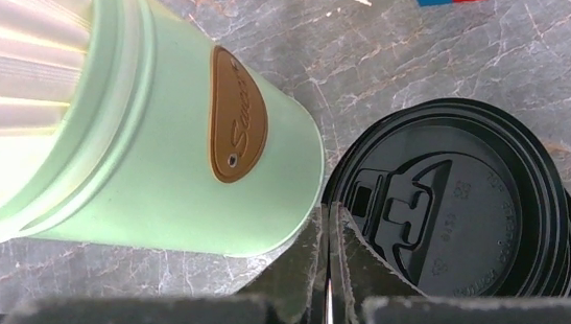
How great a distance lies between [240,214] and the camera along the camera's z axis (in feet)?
0.69

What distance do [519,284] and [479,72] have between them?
0.412 ft

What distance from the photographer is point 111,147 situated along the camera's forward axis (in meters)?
0.14

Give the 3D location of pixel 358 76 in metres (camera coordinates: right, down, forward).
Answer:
(0.044, -0.050, 0.265)

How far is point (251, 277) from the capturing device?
26.9 centimetres

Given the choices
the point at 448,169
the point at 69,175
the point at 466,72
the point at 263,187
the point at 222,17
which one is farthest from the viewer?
the point at 222,17

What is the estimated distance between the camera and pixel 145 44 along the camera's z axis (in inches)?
5.83

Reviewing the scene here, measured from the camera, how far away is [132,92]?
143mm

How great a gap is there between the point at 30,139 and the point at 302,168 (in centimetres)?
13.6

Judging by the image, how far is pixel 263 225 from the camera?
232mm

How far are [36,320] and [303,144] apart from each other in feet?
0.69

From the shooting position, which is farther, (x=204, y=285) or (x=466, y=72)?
(x=204, y=285)

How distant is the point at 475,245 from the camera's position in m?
0.15

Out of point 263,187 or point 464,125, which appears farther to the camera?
point 263,187

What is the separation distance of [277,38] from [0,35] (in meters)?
0.21

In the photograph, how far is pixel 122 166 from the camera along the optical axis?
0.15 meters

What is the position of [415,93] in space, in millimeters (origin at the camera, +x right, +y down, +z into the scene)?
(73, -38, 245)

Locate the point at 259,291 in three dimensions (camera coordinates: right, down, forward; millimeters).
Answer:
(-4, 23, 81)

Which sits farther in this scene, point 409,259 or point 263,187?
point 263,187

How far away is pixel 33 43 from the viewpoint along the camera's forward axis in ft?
0.39

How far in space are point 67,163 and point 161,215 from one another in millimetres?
48

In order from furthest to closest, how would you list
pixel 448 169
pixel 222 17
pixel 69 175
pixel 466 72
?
pixel 222 17, pixel 466 72, pixel 448 169, pixel 69 175
